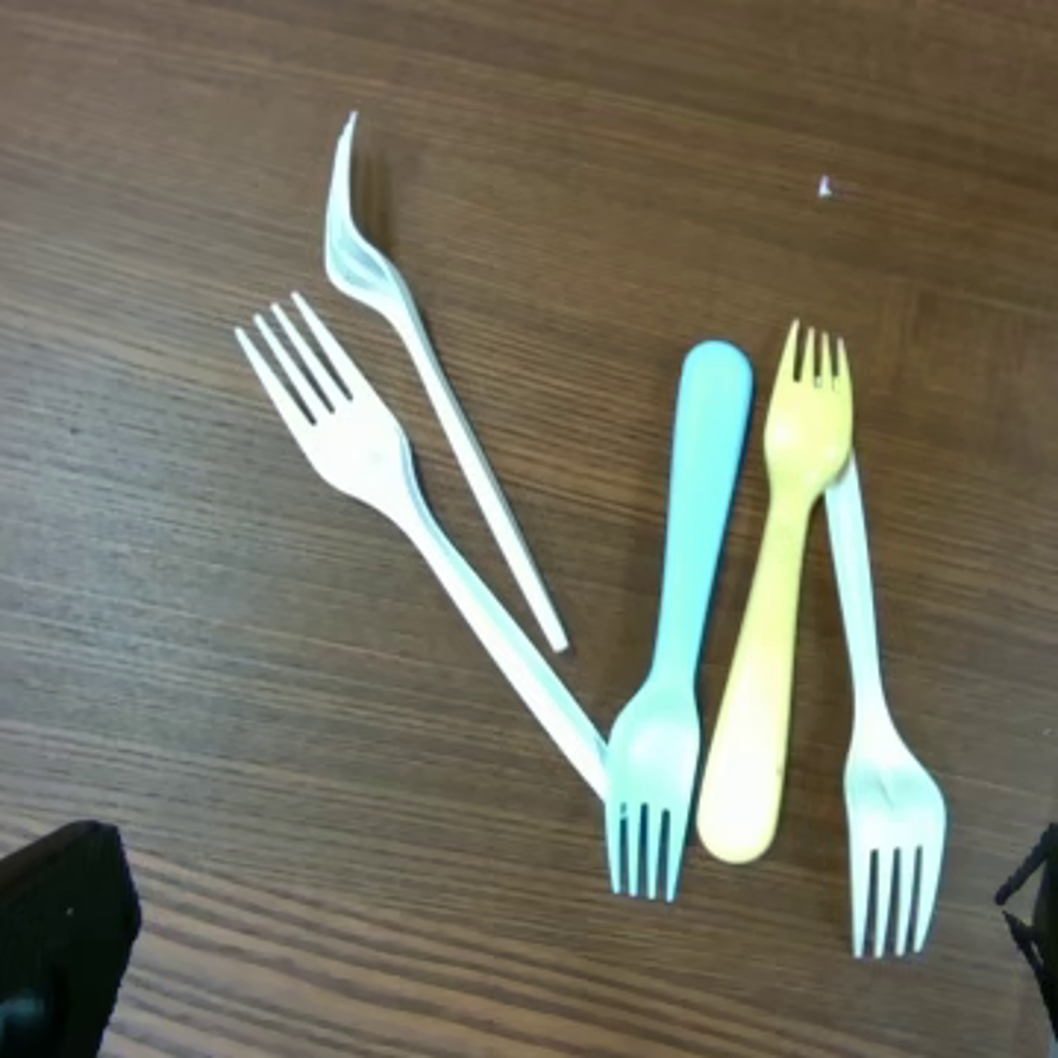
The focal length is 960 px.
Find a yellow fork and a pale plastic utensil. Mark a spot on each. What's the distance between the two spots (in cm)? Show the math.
Yellow fork: at (812, 409), depth ~ 28.3 cm
Pale plastic utensil: at (656, 730), depth ~ 26.1 cm
Offset across the image ~ 10.2 cm
Depth offset = 28.3 - 26.1 = 2.2 cm
Distance = sqrt(offset across the image**2 + depth offset**2) = sqrt(10.2**2 + 2.2**2) = 10.4 cm
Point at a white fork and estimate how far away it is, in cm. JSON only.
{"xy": [897, 806], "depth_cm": 26.2}
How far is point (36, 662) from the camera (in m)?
0.252
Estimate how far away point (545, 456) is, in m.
0.280
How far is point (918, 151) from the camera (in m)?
0.317
